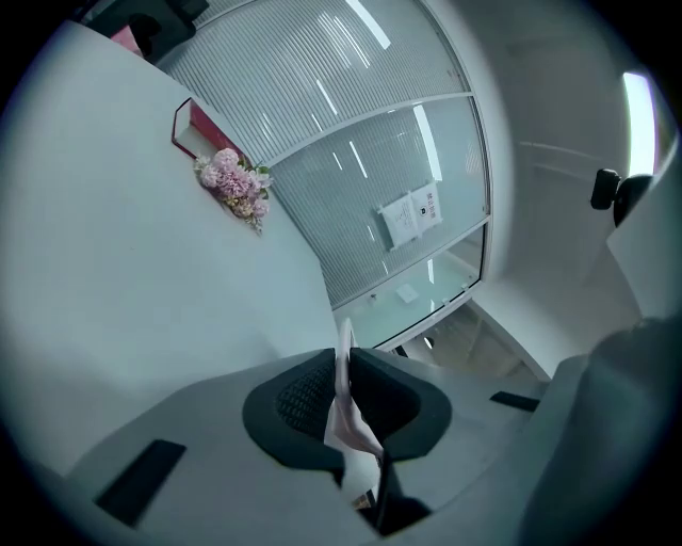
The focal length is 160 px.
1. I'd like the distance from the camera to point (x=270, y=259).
37.0 centimetres
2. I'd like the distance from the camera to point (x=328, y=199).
91.7 centimetres
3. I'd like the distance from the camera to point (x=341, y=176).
86.2 centimetres
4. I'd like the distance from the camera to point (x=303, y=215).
92.7 centimetres
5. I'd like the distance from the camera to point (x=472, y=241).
166.5 centimetres
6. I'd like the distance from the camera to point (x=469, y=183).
106.1 centimetres
